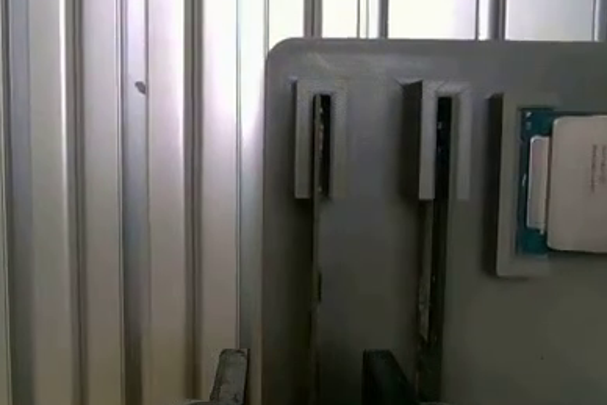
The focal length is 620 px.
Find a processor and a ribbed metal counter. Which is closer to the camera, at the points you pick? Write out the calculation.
Processor: pixel (604, 182), depth ≈ 18.9 cm
Ribbed metal counter: pixel (74, 191), depth ≈ 21.5 cm
Depths: 18.9 < 21.5
Closer: processor
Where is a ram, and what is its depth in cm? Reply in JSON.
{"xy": [318, 269], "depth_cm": 20.4}
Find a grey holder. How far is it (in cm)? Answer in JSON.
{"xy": [385, 80], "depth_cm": 20.1}
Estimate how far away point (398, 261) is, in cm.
20.5
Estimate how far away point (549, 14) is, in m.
0.206
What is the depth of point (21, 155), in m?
0.214
